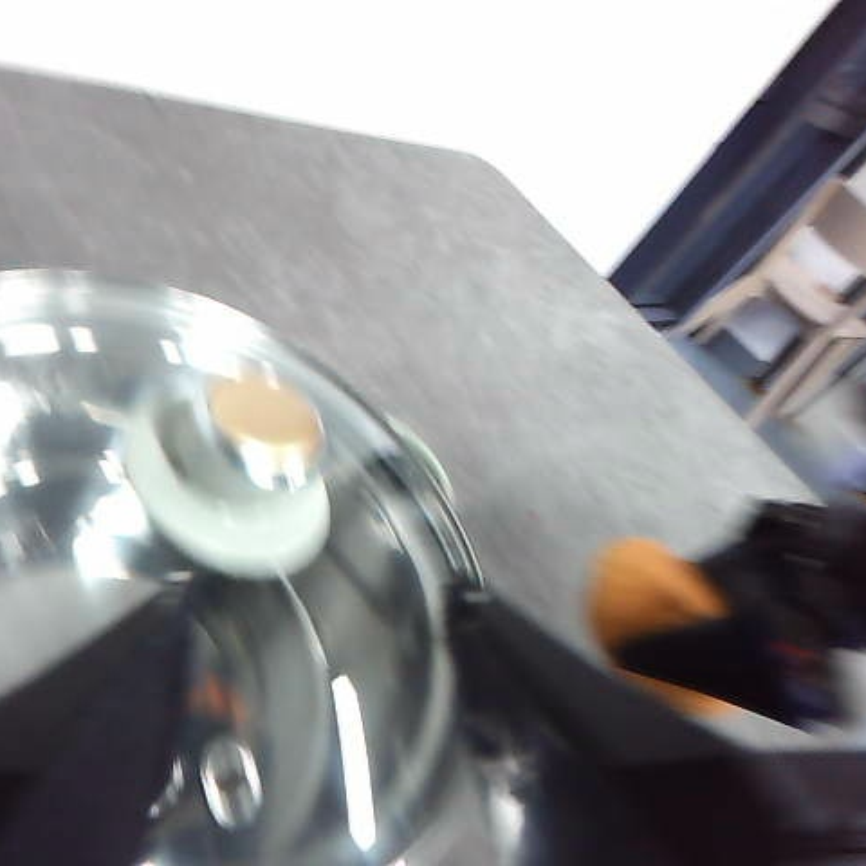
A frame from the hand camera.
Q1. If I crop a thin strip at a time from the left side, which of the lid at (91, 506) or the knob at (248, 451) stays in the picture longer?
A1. The knob.

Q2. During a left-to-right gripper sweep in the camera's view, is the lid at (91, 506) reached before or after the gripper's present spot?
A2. Before.

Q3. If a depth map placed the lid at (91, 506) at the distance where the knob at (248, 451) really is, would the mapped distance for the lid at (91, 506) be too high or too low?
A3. Too low.

